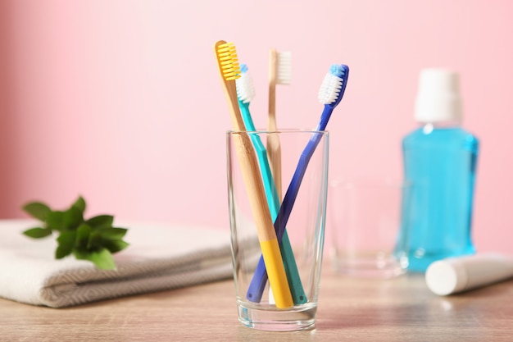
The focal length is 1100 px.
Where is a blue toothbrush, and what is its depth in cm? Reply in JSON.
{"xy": [272, 202], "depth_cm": 74.7}
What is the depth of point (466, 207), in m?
1.02
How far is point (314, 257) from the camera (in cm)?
75.8
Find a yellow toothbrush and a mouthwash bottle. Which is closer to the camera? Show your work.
Yellow toothbrush: at (251, 175), depth ≈ 73.8 cm
Mouthwash bottle: at (439, 174), depth ≈ 102.8 cm
Depths: 73.8 < 102.8
Closer to the camera: yellow toothbrush
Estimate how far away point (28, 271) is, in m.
0.82
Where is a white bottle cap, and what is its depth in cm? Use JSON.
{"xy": [438, 97], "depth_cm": 100.4}
